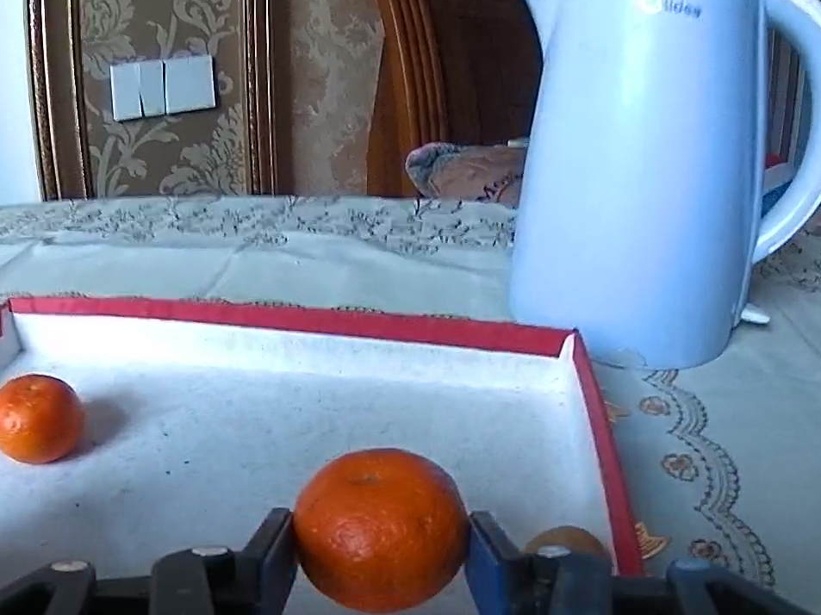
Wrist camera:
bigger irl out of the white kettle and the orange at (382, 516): the white kettle
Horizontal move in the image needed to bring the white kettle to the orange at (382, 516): left.
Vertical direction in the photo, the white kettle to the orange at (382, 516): down.
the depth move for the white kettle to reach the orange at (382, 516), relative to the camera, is closer
